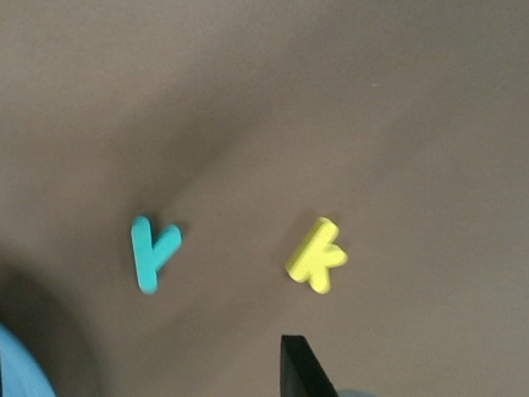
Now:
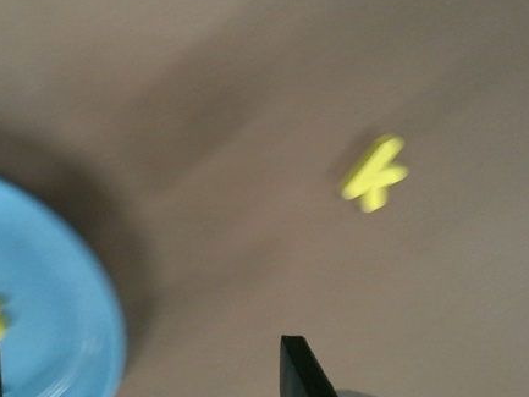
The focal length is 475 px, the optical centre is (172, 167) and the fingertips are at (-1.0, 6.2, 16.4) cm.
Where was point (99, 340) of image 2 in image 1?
out of view
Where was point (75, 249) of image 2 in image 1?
[17, 356]
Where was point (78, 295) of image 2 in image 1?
out of view
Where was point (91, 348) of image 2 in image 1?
out of view
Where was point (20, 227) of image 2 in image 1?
out of view
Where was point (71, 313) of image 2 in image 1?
out of view
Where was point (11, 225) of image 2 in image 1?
out of view
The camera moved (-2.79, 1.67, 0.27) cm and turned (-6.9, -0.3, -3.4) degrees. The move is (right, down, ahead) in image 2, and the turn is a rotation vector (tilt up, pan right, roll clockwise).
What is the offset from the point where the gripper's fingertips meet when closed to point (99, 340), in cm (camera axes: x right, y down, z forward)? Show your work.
Same point in image 1: out of view, so can't triangulate
Depth ~ 24.2 cm
Right of the camera = (x - centre x) * depth / focal length = (99 - 172) * 24.2 / 475 = -3.7 cm
Down from the camera = (y - centre y) * depth / focal length = (340 - 167) * 24.2 / 475 = 8.8 cm
Offset = (right, down, depth) - fingertips = (-3.7, 8.8, 24.2) - (-1.0, 6.2, 16.4) = (-2.7, 2.6, 7.8) cm
Is that point where the fingertips would close? no
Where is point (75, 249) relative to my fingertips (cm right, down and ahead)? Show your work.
Same point in image 1: (17, 356)
Lens distortion: small
With the camera's turn undone = (17, 356) rotated by (6.9, 0.3, 3.4) degrees = (17, 283)
Shift in x = 17 - 75 = -58 px
Pixels from centre = 17 - 172 = -155 px
Depth = (focal length * move right - pixels from centre * move ahead) / shift = (475 * (-2.79) - (-155) * 0.27) / (-58) = (-1325.25 - (-41.85)) / (-58) = -1283.4 / (-58) = 22.1 cm
Right of the camera = (x - centre x) * depth / focal length = (75 - 172) * 22.1 / 475 = -4.5 cm
Down from the camera = (y - centre y) * depth / focal length = (249 - 167) * 22.1 / 475 = 3.8 cm
Offset = (right, down, depth) - fingertips = (-4.5, 3.8, 22.1) - (-1.0, 6.2, 16.4) = (-3.5, -2.4, 5.7) cm
Is that point where the fingertips would close? no
